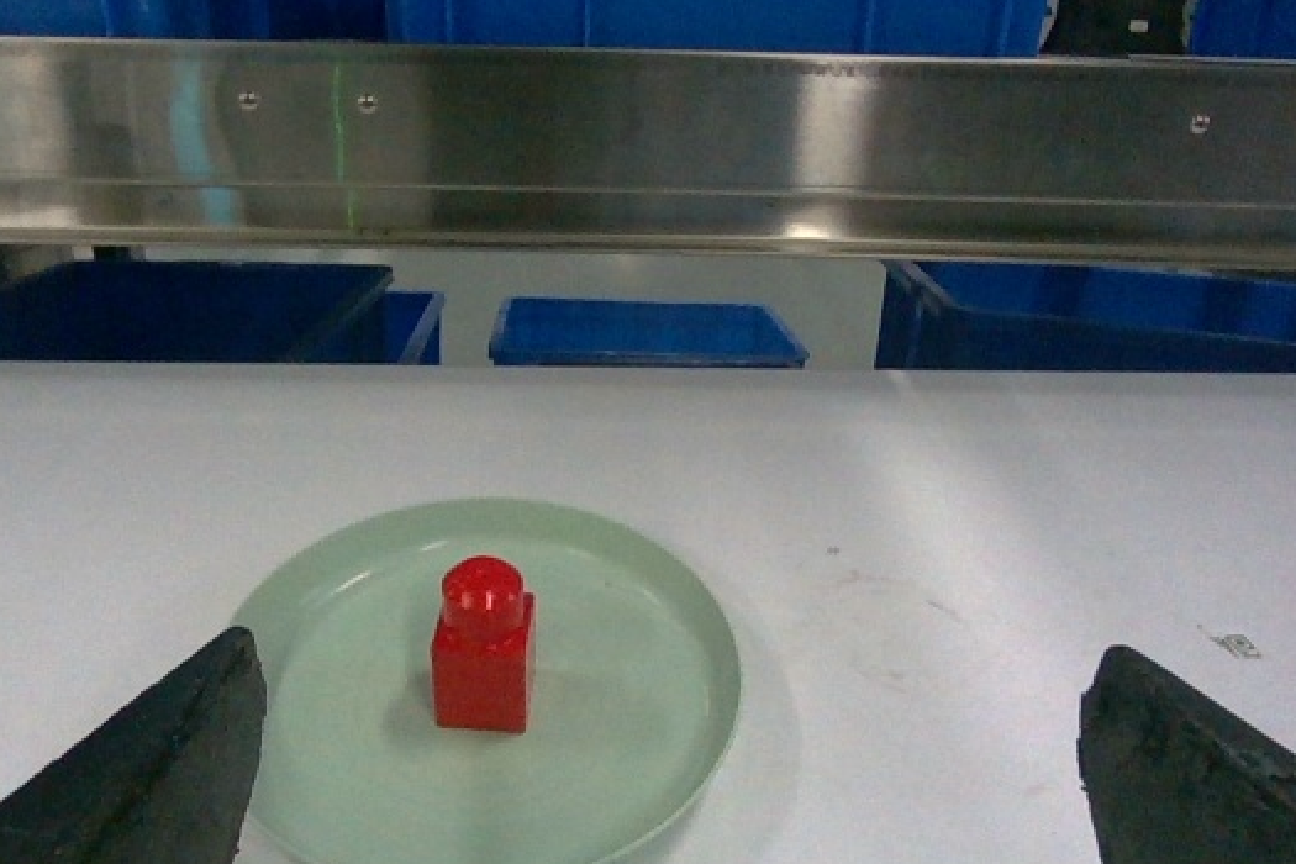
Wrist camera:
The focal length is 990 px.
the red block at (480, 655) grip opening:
3 centimetres
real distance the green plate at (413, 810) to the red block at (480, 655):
5 centimetres
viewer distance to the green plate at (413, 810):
31 centimetres
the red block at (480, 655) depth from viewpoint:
31 centimetres
